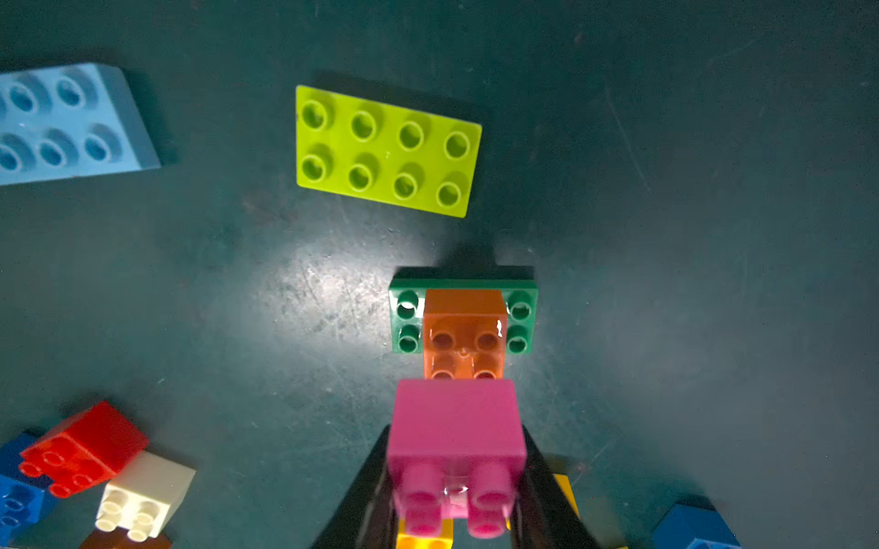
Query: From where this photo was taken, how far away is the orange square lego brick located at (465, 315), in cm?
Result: 11.9 centimeters
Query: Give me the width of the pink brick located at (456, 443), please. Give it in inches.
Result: 1.2 inches
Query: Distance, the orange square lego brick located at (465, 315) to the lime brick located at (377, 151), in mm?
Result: 65 millimeters
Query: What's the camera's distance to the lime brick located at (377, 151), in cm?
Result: 11.1 centimeters
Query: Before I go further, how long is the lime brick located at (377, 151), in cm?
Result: 6.4 centimeters
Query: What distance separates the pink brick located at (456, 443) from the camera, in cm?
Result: 7.1 centimeters
